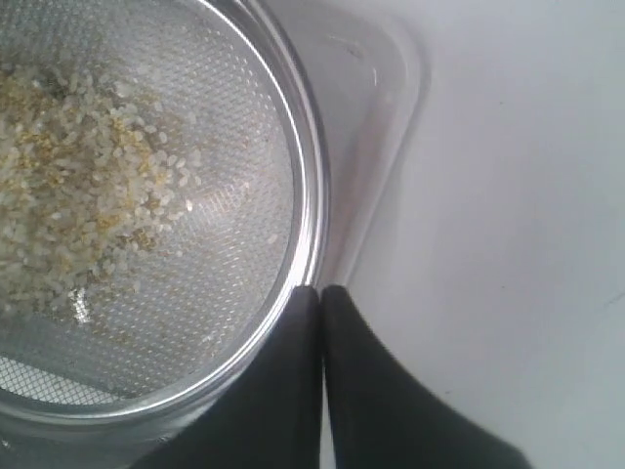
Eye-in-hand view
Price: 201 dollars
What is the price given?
201 dollars
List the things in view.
A mesh strainer, small grains, a clear container, a pale surface and a dark gripper.
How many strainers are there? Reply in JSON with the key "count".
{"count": 1}
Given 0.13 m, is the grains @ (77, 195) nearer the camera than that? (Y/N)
N
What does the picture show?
A round metal mesh strainer holding small pale and yellowish grains sits over a clear container on a whitish surface, with a dark gripper at the bottom edge.
